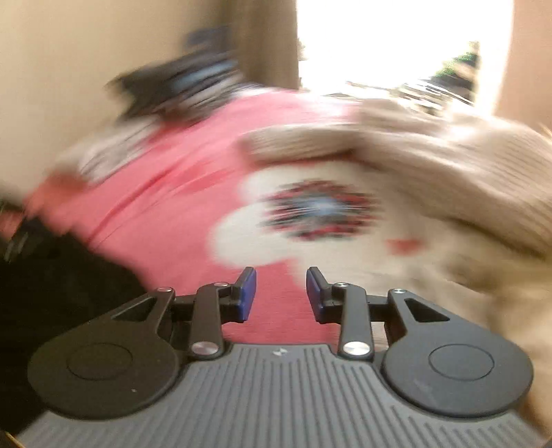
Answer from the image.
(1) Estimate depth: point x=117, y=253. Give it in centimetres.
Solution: Approximately 23.9 cm
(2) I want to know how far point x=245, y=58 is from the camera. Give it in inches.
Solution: Approximately 55.8 in
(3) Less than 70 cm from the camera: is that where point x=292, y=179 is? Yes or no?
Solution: Yes
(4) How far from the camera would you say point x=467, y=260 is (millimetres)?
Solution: Approximately 174 mm
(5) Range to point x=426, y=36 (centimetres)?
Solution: Approximately 147.7 cm
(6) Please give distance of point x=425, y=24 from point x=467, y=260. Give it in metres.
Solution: Approximately 2.268 m
